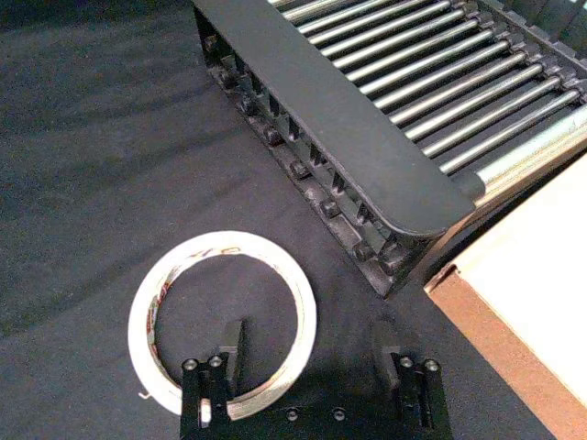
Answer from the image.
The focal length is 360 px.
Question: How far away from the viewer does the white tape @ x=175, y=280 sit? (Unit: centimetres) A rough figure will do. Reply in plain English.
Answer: 20 cm from the camera.

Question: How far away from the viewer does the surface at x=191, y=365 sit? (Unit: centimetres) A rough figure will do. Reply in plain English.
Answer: 15 cm from the camera.

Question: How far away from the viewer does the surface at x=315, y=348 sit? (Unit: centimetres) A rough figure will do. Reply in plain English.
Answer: 18 cm from the camera.

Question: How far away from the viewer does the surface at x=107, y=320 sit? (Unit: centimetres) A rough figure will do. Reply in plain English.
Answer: 19 cm from the camera.

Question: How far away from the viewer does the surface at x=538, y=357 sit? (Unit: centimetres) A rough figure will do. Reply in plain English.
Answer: 14 cm from the camera.

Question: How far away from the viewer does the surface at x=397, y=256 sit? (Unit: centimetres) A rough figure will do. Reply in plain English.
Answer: 16 cm from the camera.

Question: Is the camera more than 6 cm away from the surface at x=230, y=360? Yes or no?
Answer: Yes.

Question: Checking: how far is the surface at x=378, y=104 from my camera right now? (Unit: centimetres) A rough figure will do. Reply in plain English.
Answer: 25 cm, roughly.

